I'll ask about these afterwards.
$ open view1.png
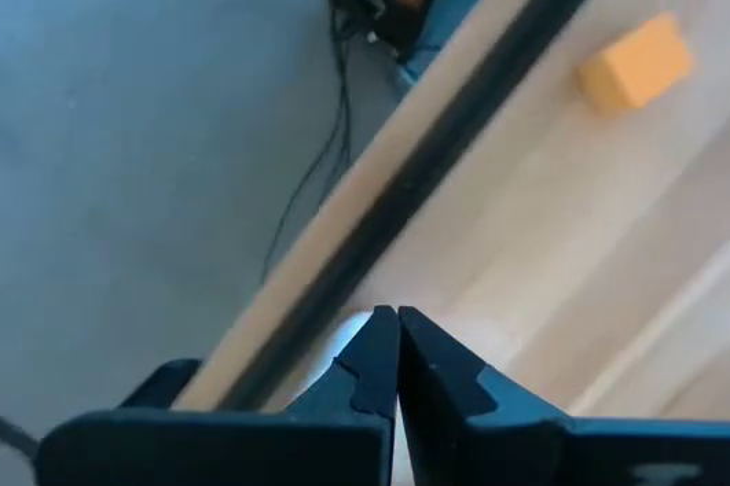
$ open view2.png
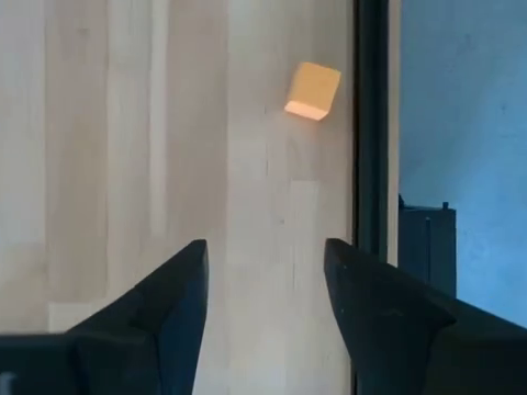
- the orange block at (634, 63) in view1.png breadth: 3.1 cm
